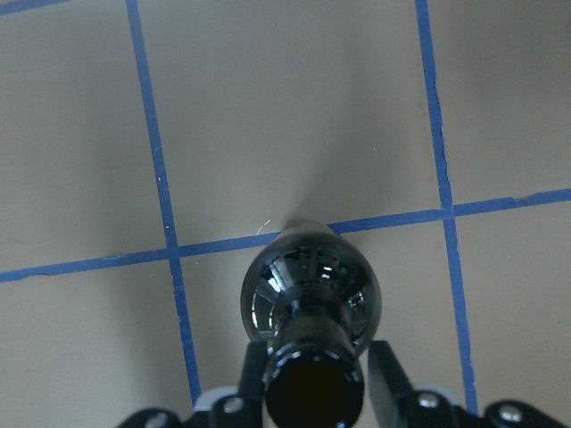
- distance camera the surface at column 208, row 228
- roughly 36.5 centimetres
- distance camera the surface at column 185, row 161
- roughly 36.4 centimetres
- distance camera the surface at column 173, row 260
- roughly 37.0 centimetres
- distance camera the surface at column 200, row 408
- roughly 11.2 centimetres
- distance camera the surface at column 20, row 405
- roughly 39.0 centimetres
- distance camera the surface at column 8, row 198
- roughly 37.9 centimetres
